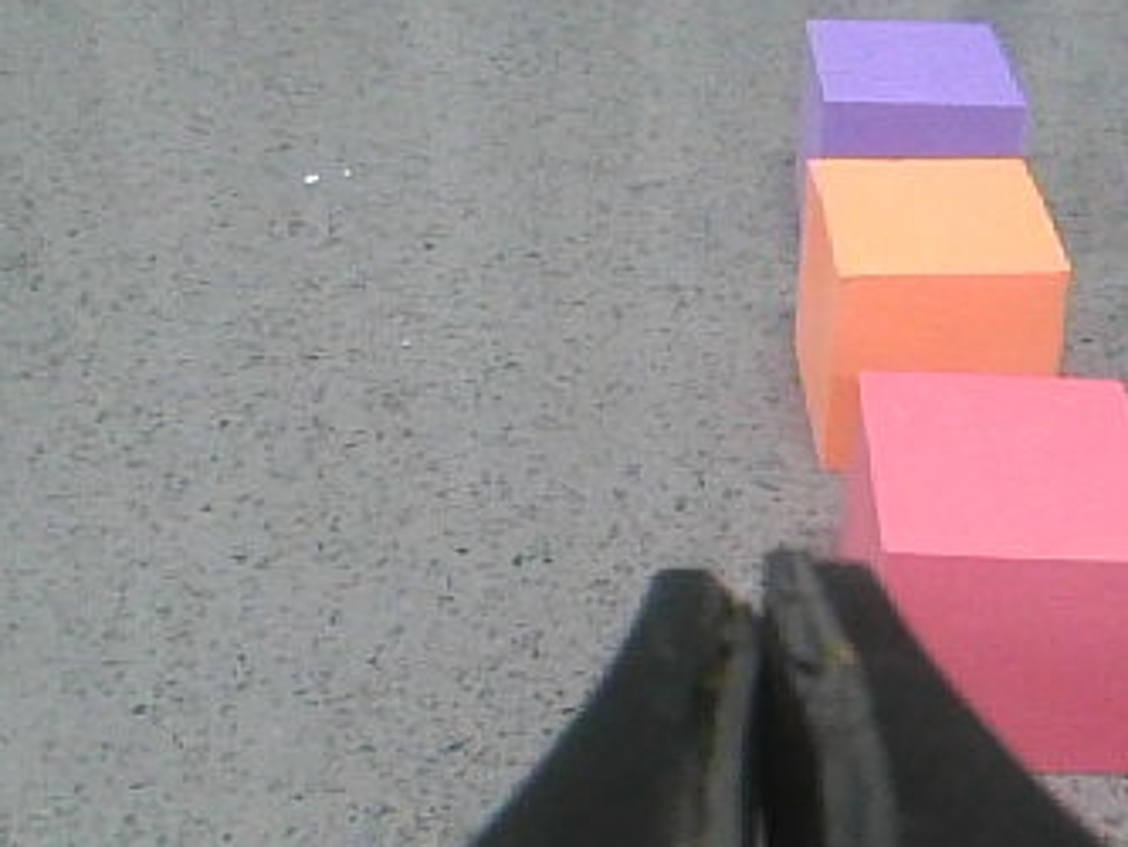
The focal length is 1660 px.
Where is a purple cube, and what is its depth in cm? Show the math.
Pixel: (892, 86)
Opposite edges: (807, 89), (1021, 89)
Size in the image = 1021 - 807 = 214 px
Physical size ≈ 6.4 cm
Depth = focal length · physical size / size in the image = 1660 · 6.4 / 214 = 49.6 cm
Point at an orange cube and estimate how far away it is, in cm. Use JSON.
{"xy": [936, 262], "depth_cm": 40.5}
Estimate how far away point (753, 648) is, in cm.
11.2
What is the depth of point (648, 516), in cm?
41.2
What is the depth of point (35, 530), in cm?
39.7
